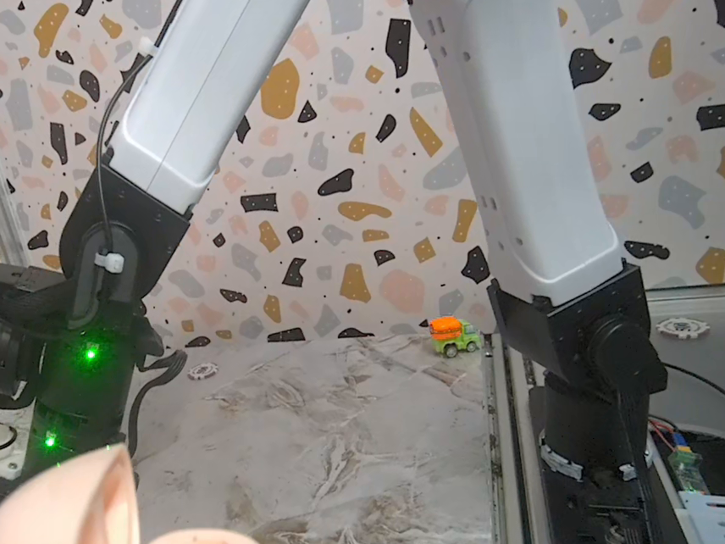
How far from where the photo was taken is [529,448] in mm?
503

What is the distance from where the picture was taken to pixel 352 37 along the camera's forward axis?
733 mm

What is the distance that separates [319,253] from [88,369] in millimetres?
524

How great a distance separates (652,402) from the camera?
21.82 inches

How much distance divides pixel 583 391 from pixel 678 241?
376 mm

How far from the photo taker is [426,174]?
0.767m

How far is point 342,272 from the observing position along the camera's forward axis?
0.814 meters

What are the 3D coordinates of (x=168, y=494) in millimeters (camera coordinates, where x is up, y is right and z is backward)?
(-188, -173, -475)

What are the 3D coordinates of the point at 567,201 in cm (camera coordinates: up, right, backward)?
(3.5, 11.1, -39.0)

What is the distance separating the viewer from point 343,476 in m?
0.487

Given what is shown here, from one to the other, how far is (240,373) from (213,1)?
0.475m

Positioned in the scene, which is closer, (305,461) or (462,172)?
(305,461)

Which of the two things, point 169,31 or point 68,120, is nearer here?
point 169,31

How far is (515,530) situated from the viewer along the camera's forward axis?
0.423 m

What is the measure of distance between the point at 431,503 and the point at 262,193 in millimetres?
475

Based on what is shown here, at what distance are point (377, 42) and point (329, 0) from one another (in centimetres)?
7.3

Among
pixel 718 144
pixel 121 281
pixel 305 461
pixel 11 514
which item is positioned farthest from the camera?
pixel 718 144

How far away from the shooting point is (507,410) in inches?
22.32

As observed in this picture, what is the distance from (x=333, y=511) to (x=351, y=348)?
0.283m

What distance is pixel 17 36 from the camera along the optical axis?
0.769 metres

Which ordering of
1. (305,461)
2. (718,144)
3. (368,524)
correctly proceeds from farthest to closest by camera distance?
(718,144)
(305,461)
(368,524)

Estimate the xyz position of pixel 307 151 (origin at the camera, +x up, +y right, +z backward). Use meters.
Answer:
(0.144, -0.079, -0.775)
